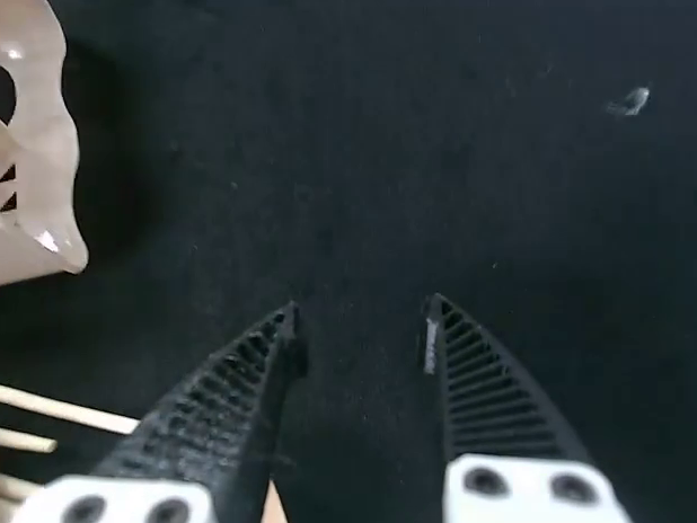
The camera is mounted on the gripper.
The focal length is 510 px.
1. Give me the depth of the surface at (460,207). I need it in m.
Maybe 0.213 m.
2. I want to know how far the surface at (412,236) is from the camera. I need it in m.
About 0.211 m.
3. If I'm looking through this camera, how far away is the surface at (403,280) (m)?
0.206 m.
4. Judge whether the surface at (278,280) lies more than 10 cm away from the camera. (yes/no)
yes
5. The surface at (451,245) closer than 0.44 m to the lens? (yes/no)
yes
